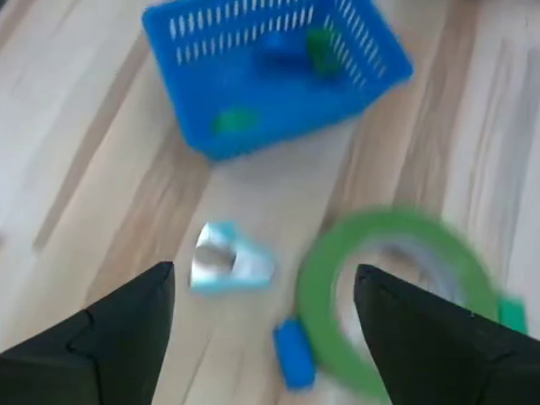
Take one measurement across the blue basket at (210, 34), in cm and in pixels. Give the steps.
True span: about 15.1 cm
Edges: (168, 90), (381, 17)
Span in pixels = sqrt((381 - 168)^2 + (90 - 17)^2) = 225 px
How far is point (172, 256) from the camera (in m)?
0.27
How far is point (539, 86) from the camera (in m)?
0.30
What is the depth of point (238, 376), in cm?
24.5
